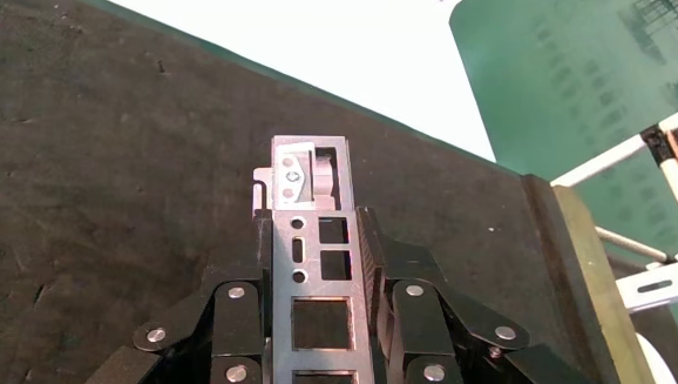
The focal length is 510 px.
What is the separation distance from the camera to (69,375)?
0.420ft

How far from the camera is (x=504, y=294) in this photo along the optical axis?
27.8 cm

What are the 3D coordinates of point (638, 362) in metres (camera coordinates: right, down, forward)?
(0.175, 0.101, 0.313)

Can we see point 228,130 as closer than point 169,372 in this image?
No

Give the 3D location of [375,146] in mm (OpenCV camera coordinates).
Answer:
(18, -23, 268)

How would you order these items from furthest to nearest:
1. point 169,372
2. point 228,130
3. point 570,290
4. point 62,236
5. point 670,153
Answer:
point 670,153, point 570,290, point 228,130, point 62,236, point 169,372

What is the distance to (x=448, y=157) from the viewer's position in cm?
30.7

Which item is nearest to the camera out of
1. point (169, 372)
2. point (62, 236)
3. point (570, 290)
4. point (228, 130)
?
point (169, 372)

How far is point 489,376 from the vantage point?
0.109m

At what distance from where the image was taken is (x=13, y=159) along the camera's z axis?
144 millimetres

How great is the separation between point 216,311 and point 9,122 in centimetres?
9.7

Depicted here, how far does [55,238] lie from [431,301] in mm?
108

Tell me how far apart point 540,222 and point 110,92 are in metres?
0.265

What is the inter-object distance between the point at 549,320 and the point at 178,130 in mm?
223

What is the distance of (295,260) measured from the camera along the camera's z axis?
154 millimetres

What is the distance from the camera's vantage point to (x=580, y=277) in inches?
12.76

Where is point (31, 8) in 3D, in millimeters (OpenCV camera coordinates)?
(-108, -64, 172)

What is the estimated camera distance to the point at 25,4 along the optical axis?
6.72 inches

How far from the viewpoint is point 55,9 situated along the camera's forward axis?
178 millimetres

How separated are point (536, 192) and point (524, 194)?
0.036 ft

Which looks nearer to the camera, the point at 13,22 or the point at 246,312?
the point at 246,312

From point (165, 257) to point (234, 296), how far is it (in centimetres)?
5.7

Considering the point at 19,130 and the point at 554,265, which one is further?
the point at 554,265
